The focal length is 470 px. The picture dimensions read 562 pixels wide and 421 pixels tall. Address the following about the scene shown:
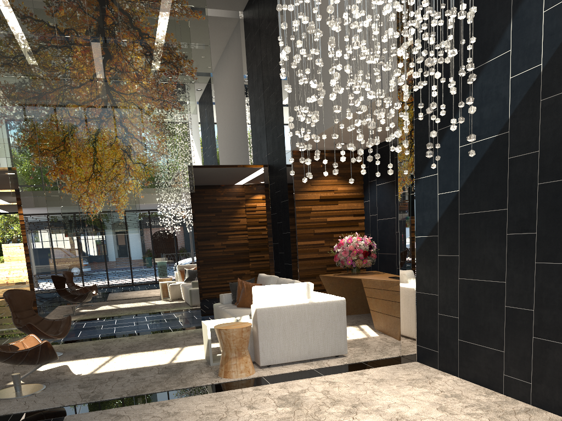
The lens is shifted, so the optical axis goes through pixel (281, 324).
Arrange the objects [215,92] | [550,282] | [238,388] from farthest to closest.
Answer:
[215,92] → [238,388] → [550,282]

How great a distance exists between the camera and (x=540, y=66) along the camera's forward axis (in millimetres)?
3181

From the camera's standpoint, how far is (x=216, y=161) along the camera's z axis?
28.8 ft

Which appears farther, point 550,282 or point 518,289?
point 518,289

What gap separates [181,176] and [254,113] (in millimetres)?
2201

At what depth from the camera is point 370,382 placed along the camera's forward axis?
4355 millimetres

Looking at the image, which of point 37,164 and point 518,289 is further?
point 37,164

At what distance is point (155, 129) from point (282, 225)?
8.68 ft

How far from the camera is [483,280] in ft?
12.8

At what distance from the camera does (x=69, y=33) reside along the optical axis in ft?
22.8

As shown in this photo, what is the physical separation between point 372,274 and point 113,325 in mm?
4716

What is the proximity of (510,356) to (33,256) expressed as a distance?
7.56 metres

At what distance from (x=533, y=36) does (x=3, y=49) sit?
6.96 meters

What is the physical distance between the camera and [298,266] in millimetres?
8129

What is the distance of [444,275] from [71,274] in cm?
651

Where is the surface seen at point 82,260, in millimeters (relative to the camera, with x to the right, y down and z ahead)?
(-3483, -1114, 8309)

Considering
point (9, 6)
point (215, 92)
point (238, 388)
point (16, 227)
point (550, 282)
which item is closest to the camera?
point (550, 282)

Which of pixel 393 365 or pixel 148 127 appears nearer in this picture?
pixel 393 365

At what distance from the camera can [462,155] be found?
13.1 ft

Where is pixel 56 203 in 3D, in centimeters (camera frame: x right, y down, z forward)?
(-344, -185, 723)

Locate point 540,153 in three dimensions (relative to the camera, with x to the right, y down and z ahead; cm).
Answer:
(179, -118, 326)

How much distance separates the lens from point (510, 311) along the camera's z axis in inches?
145

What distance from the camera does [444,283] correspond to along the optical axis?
441 centimetres
